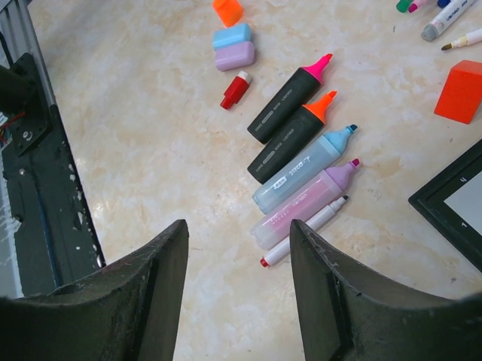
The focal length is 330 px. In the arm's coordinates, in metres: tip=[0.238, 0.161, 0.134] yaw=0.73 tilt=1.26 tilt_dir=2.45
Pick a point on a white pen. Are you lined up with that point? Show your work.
White pen: pixel (275, 255)
Where the gripper would land if it went straight down: (306, 259)
Error right in the image ~ -0.023 m
Error up in the image ~ 0.003 m
Image right, in the arm's axes = (cos(yaw), sin(yaw)) = (cos(0.73), sin(0.73)) = (0.745, 0.667)
Image up, in the arm's axes = (-sin(yaw), cos(yaw)) = (-0.667, 0.745)
Move = error right * image right + error up * image up = -0.023 * (0.745, 0.667) + 0.003 * (-0.667, 0.745) = (-0.019, -0.013) m
Target = tip + move = (0.238, 0.161) + (-0.019, -0.013) = (0.219, 0.148) m
Distance to move = sqrt((-0.019)**2 + (-0.013)**2) = 0.023 m
Lined up (within 0.02 m)? 0.023 >= 0.02, so no
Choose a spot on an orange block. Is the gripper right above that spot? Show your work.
Orange block: pixel (472, 74)
Where the gripper would land if it went straight down: (306, 259)
Error right in the image ~ 0.130 m
Error up in the image ~ 0.112 m
Image right, in the arm's axes = (cos(yaw), sin(yaw)) = (cos(0.73), sin(0.73)) = (0.745, 0.667)
Image up, in the arm's axes = (-sin(yaw), cos(yaw)) = (-0.667, 0.745)
Move = error right * image right + error up * image up = 0.130 * (0.745, 0.667) + 0.112 * (-0.667, 0.745) = (0.022, 0.170) m
Target = tip + move = (0.238, 0.161) + (0.022, 0.170) = (0.260, 0.331) m
Distance to move = sqrt(0.022**2 + 0.170**2) = 0.171 m
Lined up (within 0.02 m)? 0.171 >= 0.02, so no
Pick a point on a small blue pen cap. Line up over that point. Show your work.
Small blue pen cap: pixel (233, 35)
Where the gripper would land if it went straight down: (306, 259)
Error right in the image ~ -0.056 m
Error up in the image ~ 0.225 m
Image right, in the arm's axes = (cos(yaw), sin(yaw)) = (cos(0.73), sin(0.73)) = (0.745, 0.667)
Image up, in the arm's axes = (-sin(yaw), cos(yaw)) = (-0.667, 0.745)
Move = error right * image right + error up * image up = -0.056 * (0.745, 0.667) + 0.225 * (-0.667, 0.745) = (-0.192, 0.130) m
Target = tip + move = (0.238, 0.161) + (-0.192, 0.130) = (0.046, 0.291) m
Distance to move = sqrt((-0.192)**2 + 0.130**2) = 0.232 m
Lined up before the move (within 0.02 m)? 0.232 >= 0.02, so no
